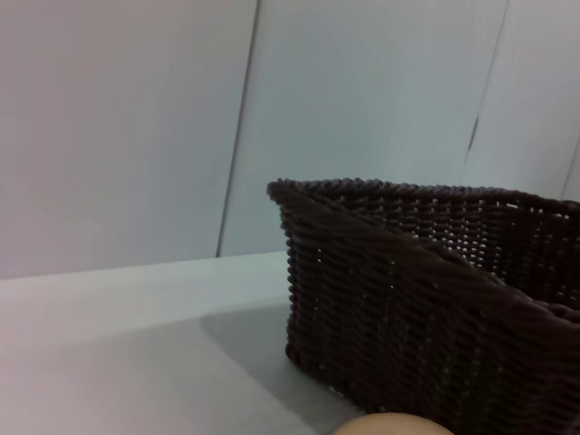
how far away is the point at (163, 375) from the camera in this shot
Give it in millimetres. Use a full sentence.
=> The camera depth at the point at (163, 375) is 338 millimetres.
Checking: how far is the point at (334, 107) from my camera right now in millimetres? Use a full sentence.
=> The estimated depth of the point at (334, 107) from the camera is 537 millimetres.
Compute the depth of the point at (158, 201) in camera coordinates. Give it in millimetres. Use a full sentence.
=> From the viewpoint of this photo, the point at (158, 201) is 462 millimetres away.
